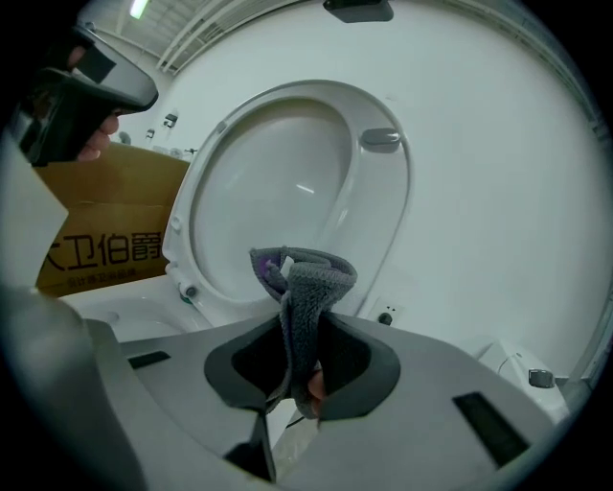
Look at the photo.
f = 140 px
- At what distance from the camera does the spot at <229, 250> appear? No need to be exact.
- Maybe 8 inches.
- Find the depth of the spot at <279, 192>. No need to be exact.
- 7 inches.
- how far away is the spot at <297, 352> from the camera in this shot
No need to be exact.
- The depth is 3 inches.
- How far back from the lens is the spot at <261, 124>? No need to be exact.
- That's 7 inches.
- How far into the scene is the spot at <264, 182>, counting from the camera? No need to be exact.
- 7 inches, roughly.
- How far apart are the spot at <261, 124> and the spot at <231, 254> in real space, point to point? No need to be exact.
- Approximately 8 inches.
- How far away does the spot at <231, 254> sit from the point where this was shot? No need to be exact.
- Looks like 7 inches.
